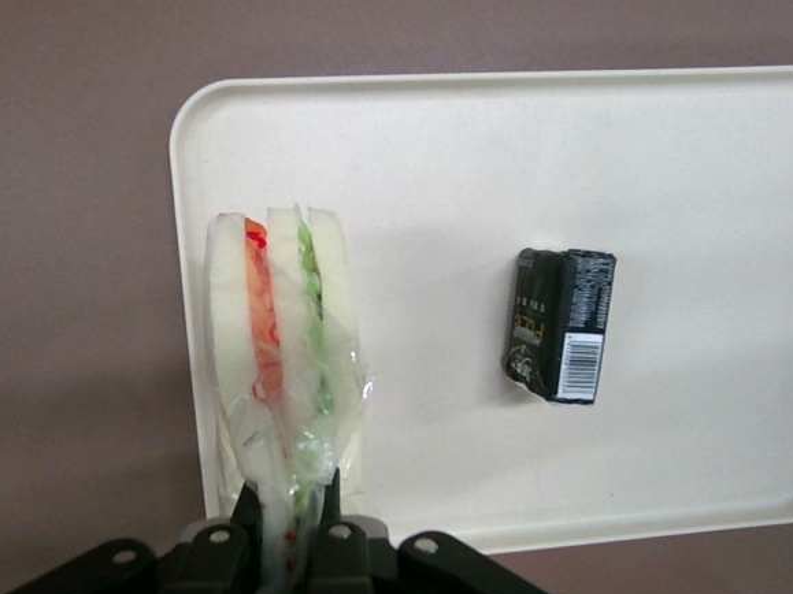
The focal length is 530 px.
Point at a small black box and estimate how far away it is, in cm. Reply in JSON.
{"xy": [555, 340], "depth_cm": 25.1}
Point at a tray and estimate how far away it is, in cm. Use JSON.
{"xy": [664, 169], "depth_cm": 29.4}
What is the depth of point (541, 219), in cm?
29.2
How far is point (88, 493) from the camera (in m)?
0.29
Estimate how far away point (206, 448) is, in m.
0.29
